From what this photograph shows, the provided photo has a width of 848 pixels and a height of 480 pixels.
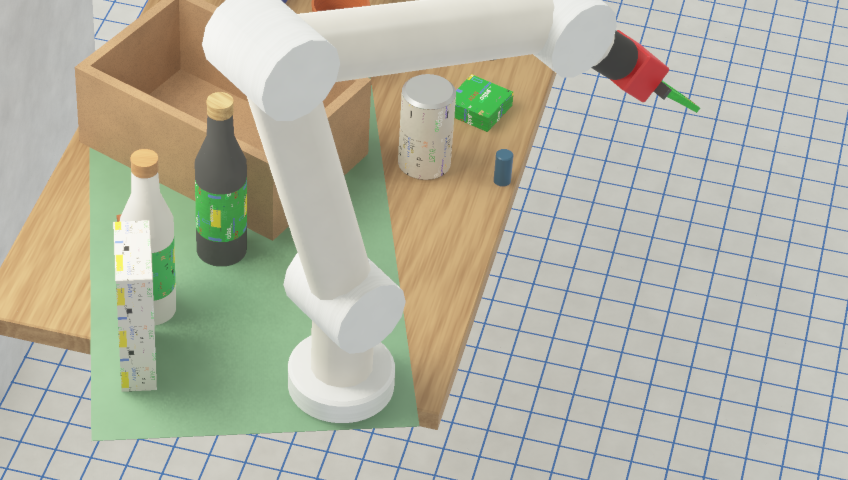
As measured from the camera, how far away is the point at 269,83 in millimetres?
2256

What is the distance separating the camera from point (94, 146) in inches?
117.60

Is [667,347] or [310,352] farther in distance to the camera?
[667,347]

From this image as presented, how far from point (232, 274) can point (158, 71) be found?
1.175 ft

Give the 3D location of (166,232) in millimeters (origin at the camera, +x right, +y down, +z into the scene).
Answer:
(-288, -8, 2687)

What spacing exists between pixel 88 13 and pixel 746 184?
3.955 feet

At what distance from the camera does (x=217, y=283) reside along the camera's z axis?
111.35 inches

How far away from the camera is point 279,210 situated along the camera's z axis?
2.867m

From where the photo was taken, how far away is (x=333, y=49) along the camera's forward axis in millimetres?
2286

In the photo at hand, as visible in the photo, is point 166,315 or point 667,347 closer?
point 166,315

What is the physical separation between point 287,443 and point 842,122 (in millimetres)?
1276

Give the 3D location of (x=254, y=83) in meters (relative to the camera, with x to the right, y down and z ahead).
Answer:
(-0.160, -0.147, 2.265)

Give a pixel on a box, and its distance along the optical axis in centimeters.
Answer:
[481,102], 305.8 centimeters

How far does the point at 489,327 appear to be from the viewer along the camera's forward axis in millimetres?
3937

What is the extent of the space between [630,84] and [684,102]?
0.431 ft

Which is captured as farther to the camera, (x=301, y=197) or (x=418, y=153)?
(x=418, y=153)

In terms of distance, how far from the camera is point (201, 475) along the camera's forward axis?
367.3cm

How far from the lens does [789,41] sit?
4.533m
